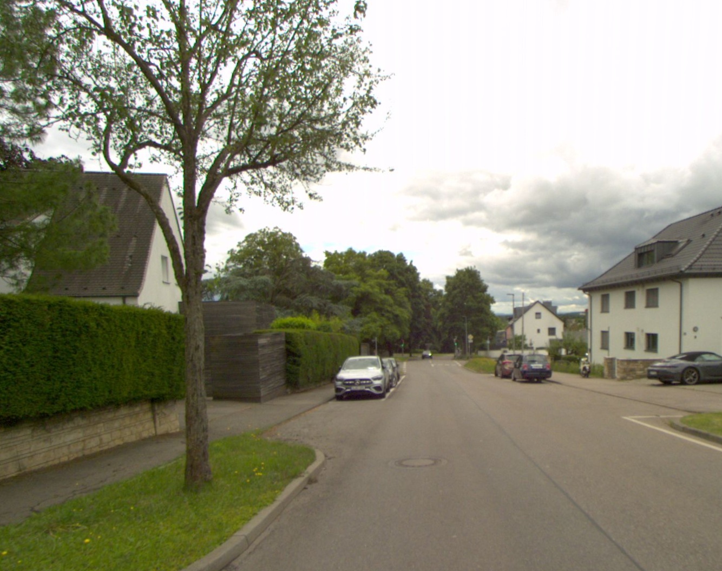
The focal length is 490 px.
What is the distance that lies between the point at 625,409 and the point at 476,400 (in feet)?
18.0

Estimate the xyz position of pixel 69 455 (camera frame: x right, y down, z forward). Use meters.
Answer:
(-4.44, 2.68, 8.11)

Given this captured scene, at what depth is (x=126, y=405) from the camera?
9.11m

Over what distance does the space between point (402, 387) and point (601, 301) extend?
20.5m

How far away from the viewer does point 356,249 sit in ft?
259

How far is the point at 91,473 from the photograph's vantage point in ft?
25.6

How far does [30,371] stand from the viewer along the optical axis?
7.03 metres

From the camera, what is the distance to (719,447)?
283 inches

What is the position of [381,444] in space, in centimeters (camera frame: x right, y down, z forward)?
(41, 301, 909)

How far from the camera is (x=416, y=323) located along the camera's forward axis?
255 ft

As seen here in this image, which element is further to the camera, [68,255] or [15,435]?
[68,255]

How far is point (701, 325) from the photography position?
2417 centimetres

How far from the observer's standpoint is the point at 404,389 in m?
23.1

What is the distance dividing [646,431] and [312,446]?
23.3 feet

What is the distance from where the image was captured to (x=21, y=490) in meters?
6.91

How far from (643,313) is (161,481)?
30.6m

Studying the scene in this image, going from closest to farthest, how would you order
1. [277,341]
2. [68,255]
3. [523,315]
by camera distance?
[68,255]
[277,341]
[523,315]

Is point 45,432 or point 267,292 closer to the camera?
point 45,432

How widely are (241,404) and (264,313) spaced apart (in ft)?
49.4

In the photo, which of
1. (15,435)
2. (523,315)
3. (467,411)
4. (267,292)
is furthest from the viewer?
(523,315)

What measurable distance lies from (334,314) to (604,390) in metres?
28.6

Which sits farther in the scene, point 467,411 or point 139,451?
point 467,411

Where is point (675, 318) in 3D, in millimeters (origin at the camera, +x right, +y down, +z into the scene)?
(17914, 1726, 25730)
